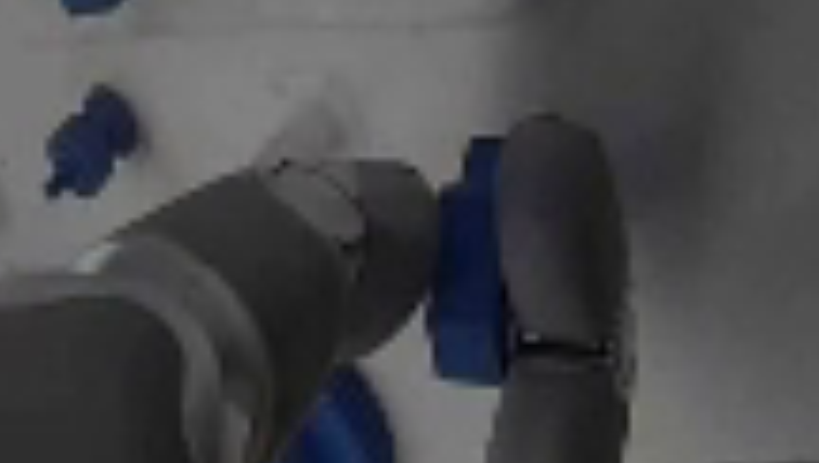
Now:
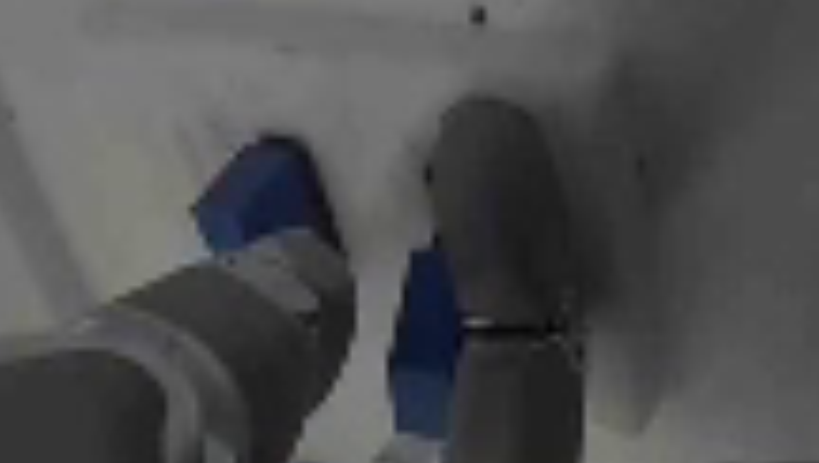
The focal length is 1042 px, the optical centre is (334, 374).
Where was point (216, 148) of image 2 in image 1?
out of view
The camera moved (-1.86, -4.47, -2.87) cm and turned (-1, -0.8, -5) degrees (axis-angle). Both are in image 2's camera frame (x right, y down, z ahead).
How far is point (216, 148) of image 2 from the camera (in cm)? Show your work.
Match in image 1: out of view, so can't triangulate
Estimated depth: about 19.3 cm
